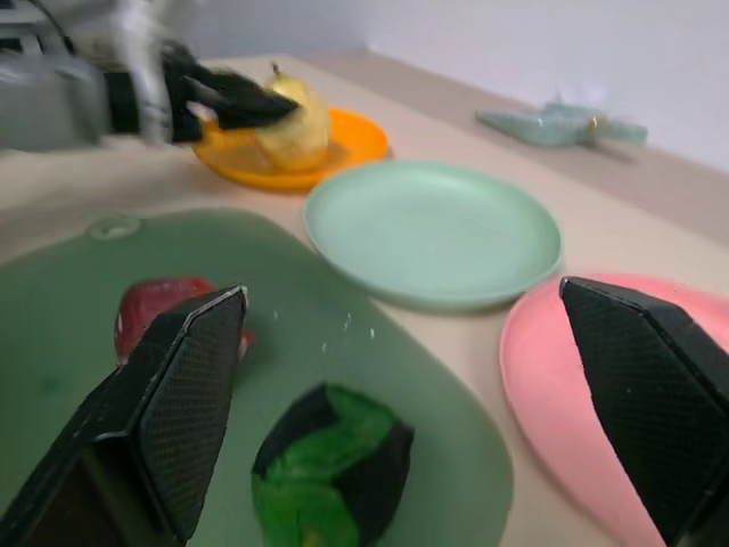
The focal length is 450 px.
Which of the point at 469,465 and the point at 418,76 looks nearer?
the point at 469,465

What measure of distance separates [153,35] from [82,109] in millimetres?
71

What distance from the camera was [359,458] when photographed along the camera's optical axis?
151mm

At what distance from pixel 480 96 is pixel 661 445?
0.705m

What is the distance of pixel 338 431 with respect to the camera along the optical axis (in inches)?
6.16

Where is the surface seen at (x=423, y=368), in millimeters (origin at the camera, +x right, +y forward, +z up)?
(35, 247, -52)

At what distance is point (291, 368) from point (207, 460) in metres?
0.166

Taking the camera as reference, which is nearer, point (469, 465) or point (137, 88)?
point (469, 465)

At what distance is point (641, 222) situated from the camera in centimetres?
40.1

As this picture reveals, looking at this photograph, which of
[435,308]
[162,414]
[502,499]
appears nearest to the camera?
[162,414]

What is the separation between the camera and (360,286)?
29.4 centimetres

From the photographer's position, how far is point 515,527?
0.183 m

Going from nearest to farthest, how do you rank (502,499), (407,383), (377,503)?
(377,503) < (502,499) < (407,383)

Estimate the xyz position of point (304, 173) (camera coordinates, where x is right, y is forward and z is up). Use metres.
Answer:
(-0.052, 0.428, 0.094)

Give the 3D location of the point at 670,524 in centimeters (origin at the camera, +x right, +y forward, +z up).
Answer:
(4.6, 6.7, -3.8)

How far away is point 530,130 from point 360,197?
0.272 meters

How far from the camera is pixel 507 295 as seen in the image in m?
0.283

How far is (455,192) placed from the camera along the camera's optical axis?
0.404 metres

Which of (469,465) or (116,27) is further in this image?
(116,27)

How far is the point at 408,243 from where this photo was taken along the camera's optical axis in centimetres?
34.6

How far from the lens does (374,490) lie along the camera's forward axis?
0.149 metres

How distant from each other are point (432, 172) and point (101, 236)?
27.9 cm

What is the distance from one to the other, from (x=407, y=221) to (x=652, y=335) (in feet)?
1.002
